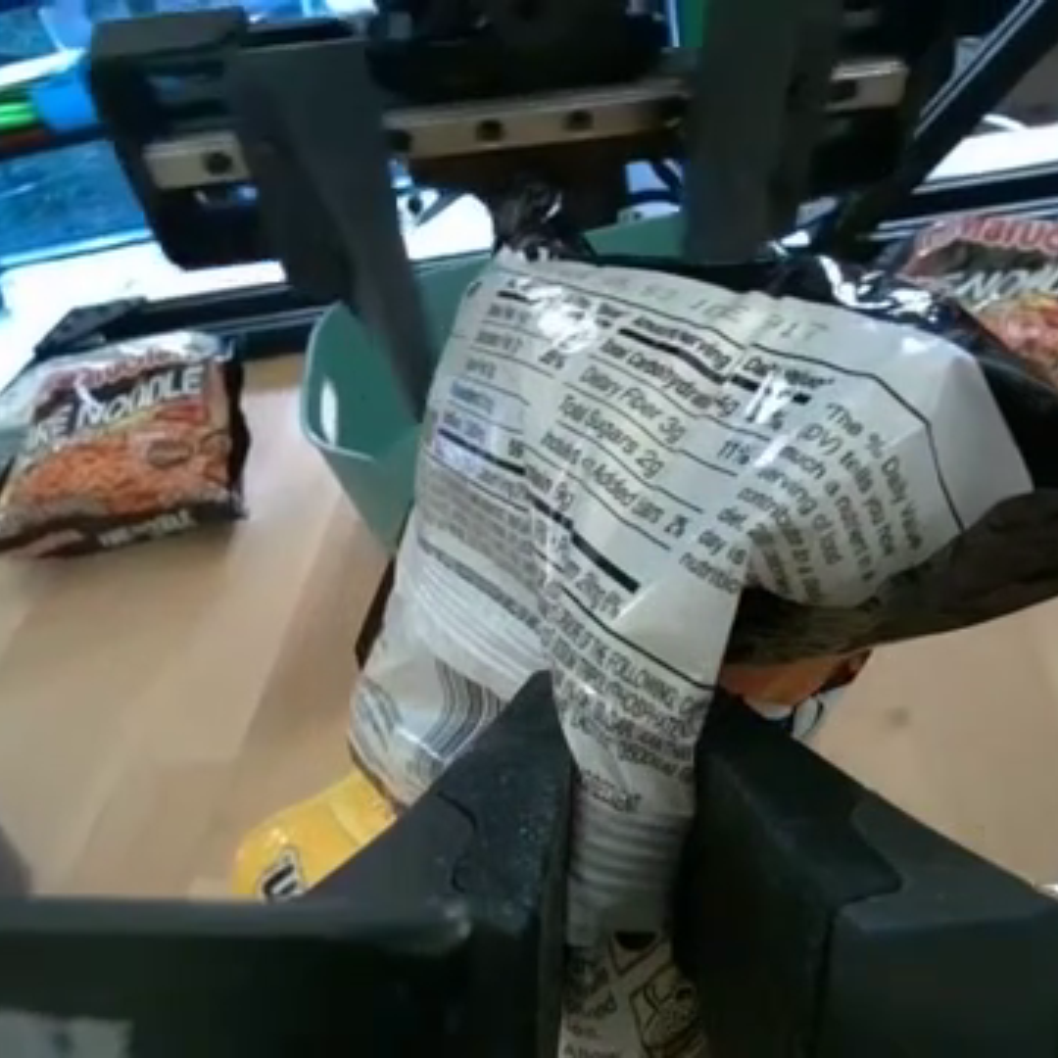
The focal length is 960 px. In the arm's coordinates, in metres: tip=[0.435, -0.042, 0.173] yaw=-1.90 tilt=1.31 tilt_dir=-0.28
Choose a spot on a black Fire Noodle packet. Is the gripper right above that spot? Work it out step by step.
Black Fire Noodle packet: pixel (692, 468)
Going straight down, the gripper lands at: (610, 704)
Gap right in the picture: about 0.012 m
Gap up in the picture: about 0.014 m
Picture right, in the arm's axes = (cos(yaw), sin(yaw)) = (cos(-1.90), sin(-1.90)) = (-0.323, -0.946)
Picture up, in the arm's axes = (-sin(yaw), cos(yaw)) = (0.946, -0.323)
Move = gap right * picture right + gap up * picture up = 0.012 * (-0.323, -0.946) + 0.014 * (0.946, -0.323) = (0.009, -0.016) m
Goal = tip + move = (0.435, -0.042) + (0.009, -0.016) = (0.444, -0.058) m
Distance to move = sqrt(0.009^2 + (-0.016)^2) = 0.018 m
Lined up (within 0.02 m)? 0.018 < 0.02, so yes
